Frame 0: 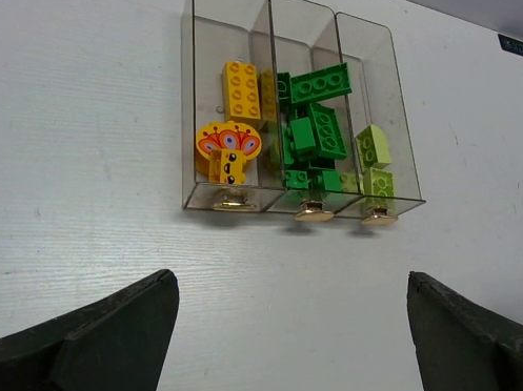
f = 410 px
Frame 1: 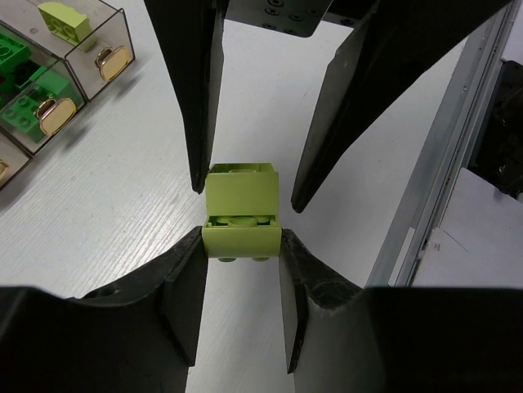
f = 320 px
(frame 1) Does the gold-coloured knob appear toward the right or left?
left

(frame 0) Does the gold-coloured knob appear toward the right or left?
right

